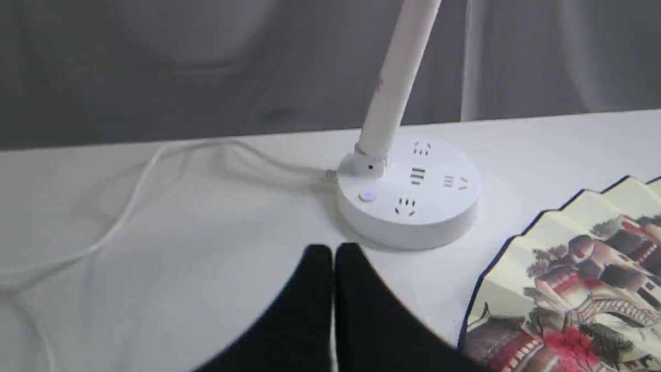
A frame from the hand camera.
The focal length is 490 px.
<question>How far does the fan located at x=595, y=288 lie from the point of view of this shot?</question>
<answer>About 42.2 cm.</answer>
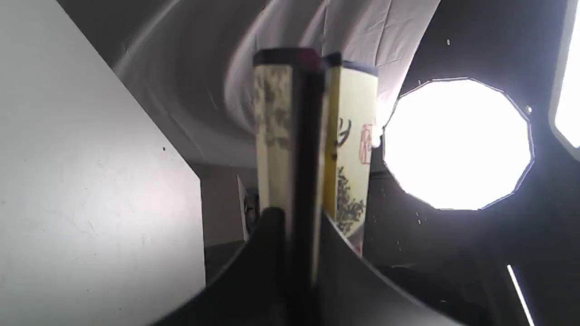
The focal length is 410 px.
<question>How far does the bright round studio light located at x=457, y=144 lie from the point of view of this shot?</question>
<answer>About 249.5 cm.</answer>
